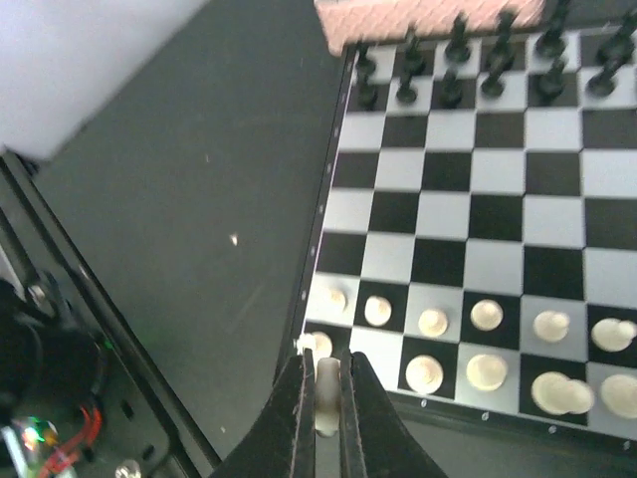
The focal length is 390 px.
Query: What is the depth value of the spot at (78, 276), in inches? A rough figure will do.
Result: 14 inches
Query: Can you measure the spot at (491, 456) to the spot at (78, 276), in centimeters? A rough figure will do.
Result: 35 centimeters
